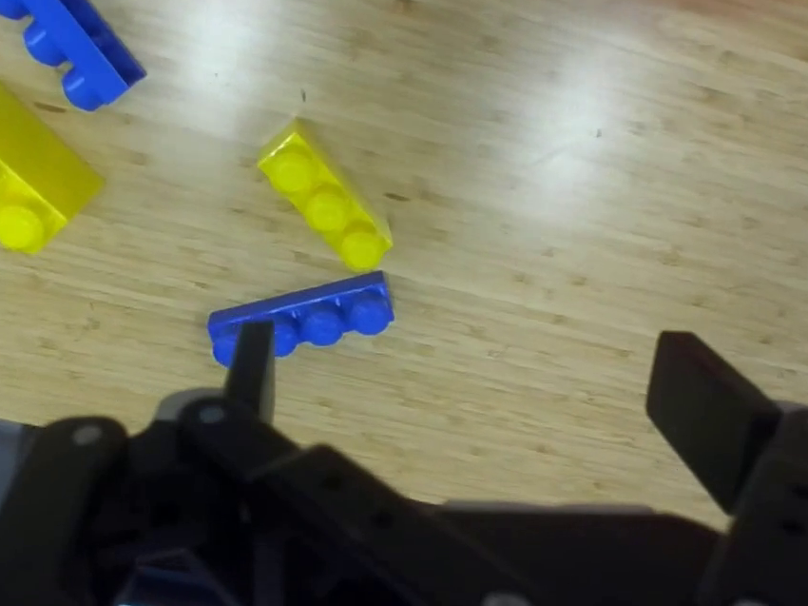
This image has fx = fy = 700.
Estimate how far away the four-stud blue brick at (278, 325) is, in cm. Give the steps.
Real size ≈ 12.2 cm
Edge pixels: (211, 342), (391, 298)
Apparent size = √((391 − 211)² + (342 − 298)²) = 185 px
Depth = focal length × real size / apparent size = 700 × 12.2 / 185 = 46.2 cm
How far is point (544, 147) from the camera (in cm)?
45.0
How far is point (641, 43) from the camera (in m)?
0.43
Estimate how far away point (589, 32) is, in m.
0.42
